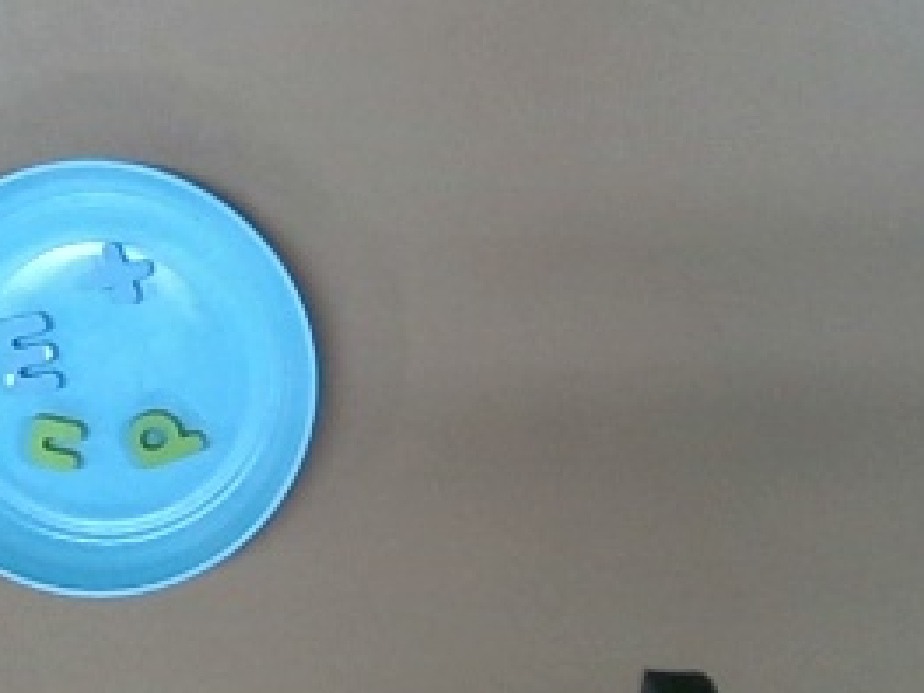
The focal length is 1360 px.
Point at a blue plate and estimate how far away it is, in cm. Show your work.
Position in the image: (96, 376)
Endpoints: (92, 162), (92, 596)
Span in the image = 596 - 162 = 434 px
Real span: about 19.7 cm
Distance = focal length * real span / span in the image = 1360 * 19.7 / 434 = 61.7 cm
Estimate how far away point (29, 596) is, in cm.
64.2
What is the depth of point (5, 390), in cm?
62.4
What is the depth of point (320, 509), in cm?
63.7
